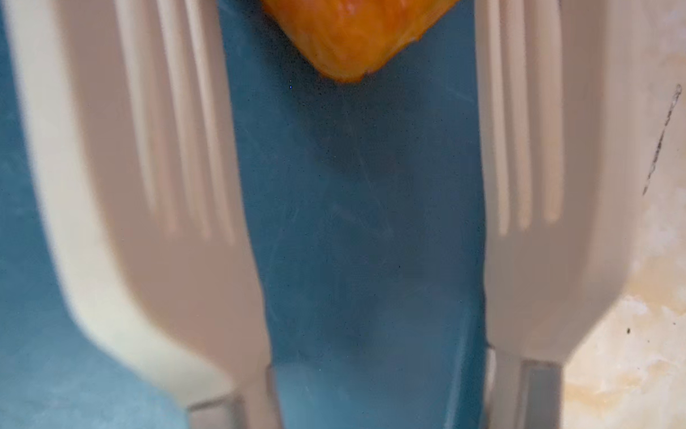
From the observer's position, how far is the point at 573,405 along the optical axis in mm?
150

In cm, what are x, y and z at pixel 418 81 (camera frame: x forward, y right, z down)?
(11.6, 2.4, -3.7)

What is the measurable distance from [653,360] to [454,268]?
0.393 feet

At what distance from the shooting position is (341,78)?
0.100 meters

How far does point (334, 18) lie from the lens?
3.48 inches

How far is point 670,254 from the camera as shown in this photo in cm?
14.9

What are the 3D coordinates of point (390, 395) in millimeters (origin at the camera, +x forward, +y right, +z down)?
(127, 17, 59)

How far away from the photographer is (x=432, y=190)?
12.1 centimetres

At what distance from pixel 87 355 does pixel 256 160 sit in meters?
0.066

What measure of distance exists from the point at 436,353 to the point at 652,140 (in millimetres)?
118

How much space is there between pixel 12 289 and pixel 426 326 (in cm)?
11.3

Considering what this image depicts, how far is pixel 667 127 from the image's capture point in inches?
5.55

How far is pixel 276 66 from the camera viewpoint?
0.109 meters

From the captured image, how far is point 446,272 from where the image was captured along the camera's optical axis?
12.5cm

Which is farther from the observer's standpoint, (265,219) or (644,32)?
(644,32)

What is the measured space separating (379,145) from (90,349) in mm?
95

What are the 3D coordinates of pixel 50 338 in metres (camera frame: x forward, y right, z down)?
(0.107, -0.074, 0.030)

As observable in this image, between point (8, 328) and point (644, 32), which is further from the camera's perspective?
point (644, 32)

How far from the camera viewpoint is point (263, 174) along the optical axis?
0.112 m

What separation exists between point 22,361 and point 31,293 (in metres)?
0.017
